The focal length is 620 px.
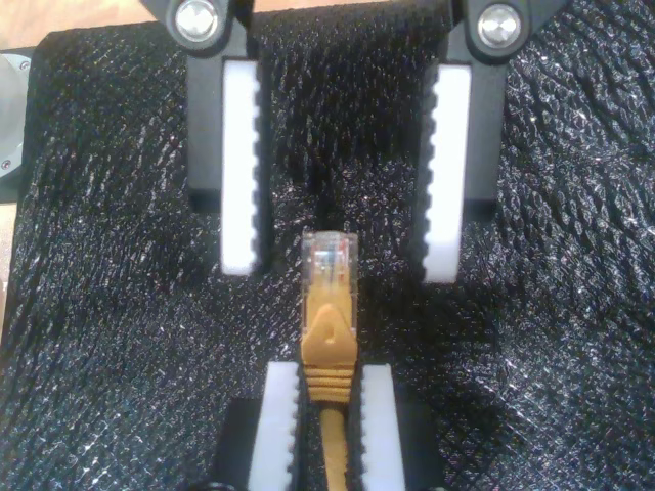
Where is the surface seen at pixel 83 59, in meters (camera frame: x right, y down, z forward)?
(-0.179, -0.131, 0.448)

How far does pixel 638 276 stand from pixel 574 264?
34mm

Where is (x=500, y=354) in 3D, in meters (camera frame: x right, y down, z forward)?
(0.094, 0.063, 0.354)

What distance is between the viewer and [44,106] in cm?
44.3

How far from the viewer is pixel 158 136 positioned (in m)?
0.42

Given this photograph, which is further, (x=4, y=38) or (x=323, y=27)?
(x=4, y=38)

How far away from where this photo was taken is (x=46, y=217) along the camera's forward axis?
422 millimetres

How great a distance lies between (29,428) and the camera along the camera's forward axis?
15.20 inches

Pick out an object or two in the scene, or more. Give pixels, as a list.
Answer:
- plug (328, 268)

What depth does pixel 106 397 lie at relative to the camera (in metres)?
0.38

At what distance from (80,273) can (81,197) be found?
2.05 inches

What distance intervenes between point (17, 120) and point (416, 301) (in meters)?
0.34

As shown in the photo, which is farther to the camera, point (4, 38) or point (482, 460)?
point (4, 38)

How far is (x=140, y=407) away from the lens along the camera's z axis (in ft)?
0.70

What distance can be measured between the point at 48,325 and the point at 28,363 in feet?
0.09

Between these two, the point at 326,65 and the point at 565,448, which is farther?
the point at 326,65

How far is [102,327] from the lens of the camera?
396 millimetres

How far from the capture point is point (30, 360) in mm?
398
